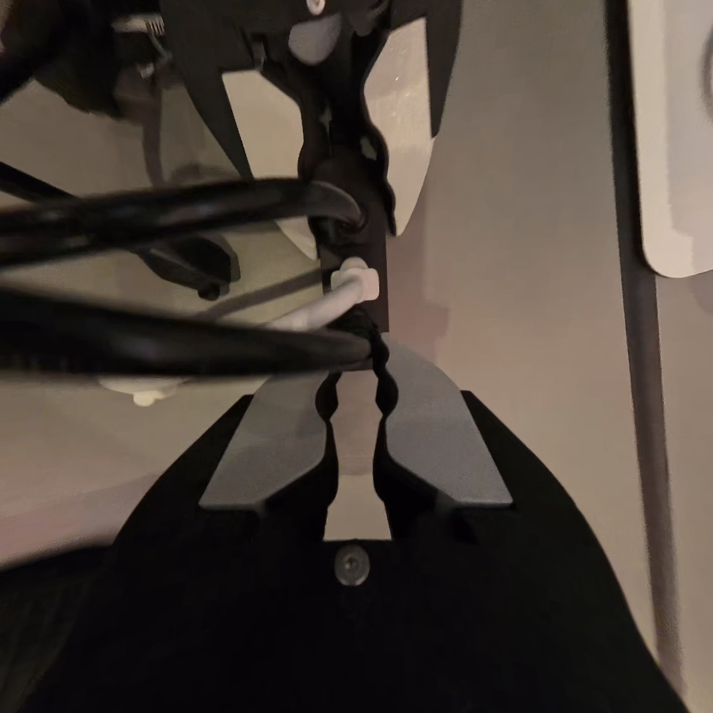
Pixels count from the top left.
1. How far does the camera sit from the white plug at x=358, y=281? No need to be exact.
About 110 millimeters.
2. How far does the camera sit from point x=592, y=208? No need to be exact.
About 196 millimeters.
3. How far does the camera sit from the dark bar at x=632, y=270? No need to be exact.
About 206 millimeters.
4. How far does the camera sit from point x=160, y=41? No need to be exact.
About 150 millimeters.
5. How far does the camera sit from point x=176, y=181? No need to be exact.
About 179 millimeters.
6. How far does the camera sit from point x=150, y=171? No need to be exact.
About 177 millimeters.
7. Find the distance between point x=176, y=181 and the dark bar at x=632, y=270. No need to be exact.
About 303 millimeters.
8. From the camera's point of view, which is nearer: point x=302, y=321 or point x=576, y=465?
Point x=302, y=321.
